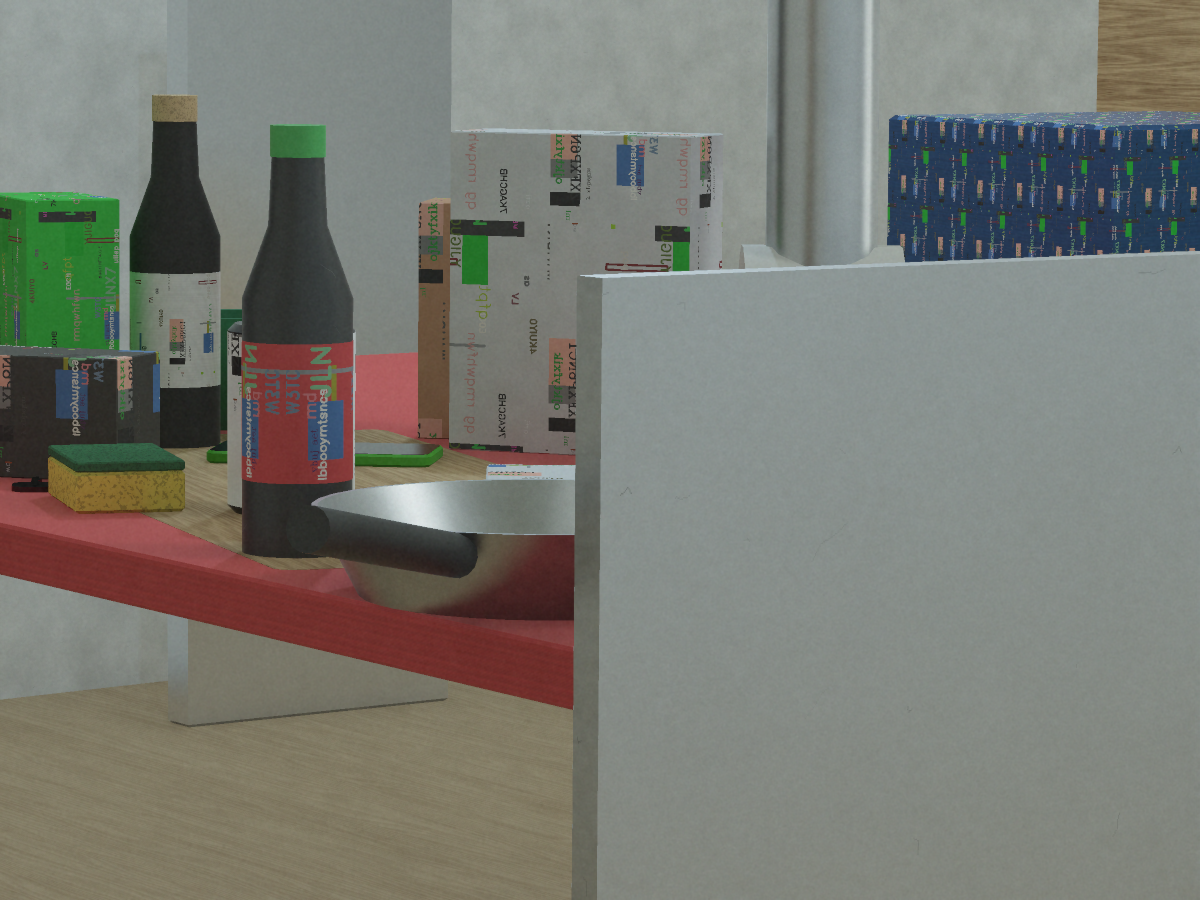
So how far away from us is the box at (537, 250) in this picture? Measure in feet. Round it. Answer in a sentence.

Looking through the camera, the box at (537, 250) is about 10ft away.

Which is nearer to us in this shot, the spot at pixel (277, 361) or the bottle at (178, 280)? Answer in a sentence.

Between the spot at pixel (277, 361) and the bottle at (178, 280), the one more in the foreground is the spot at pixel (277, 361).

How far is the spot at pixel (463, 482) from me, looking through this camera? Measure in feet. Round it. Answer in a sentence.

Measured from the camera, the spot at pixel (463, 482) is 8ft away.

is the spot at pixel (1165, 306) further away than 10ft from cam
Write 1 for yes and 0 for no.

0

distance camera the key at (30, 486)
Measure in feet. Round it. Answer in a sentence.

The z-distance from the camera to the key at (30, 486) is 9ft.

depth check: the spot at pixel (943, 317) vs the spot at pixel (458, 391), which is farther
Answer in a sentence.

Between the spot at pixel (943, 317) and the spot at pixel (458, 391), the object deeper in the scene is the spot at pixel (458, 391).

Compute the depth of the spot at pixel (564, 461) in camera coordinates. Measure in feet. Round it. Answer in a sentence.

By my estimate, the spot at pixel (564, 461) is 10ft from the camera.

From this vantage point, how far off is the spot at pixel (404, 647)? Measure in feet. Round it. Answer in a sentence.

The distance between the lens and the spot at pixel (404, 647) is 7ft.

